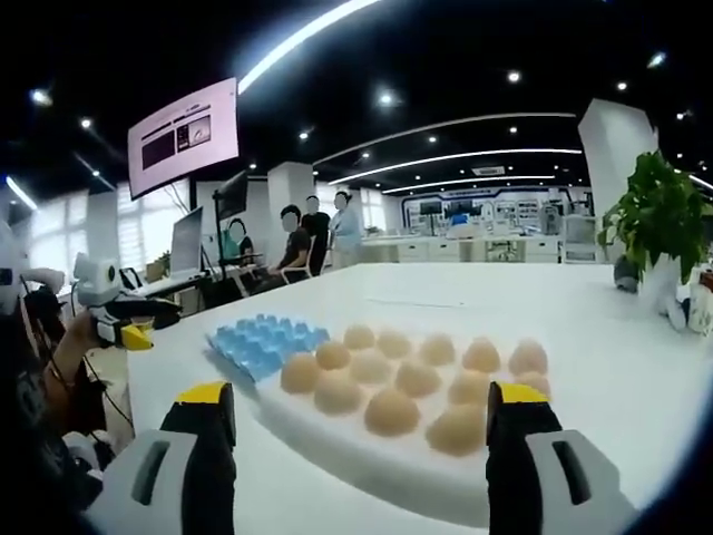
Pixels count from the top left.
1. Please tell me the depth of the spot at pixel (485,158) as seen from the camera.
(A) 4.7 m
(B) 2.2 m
(A) 4.7 m
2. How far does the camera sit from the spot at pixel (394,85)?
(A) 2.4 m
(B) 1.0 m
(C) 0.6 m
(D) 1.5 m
(A) 2.4 m
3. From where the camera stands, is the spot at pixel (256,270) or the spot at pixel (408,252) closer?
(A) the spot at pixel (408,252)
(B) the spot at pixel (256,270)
(B) the spot at pixel (256,270)
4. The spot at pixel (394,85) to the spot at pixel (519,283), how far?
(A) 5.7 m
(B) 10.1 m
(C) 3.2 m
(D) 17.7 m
(C) 3.2 m
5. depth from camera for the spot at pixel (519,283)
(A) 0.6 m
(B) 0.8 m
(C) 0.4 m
(A) 0.6 m
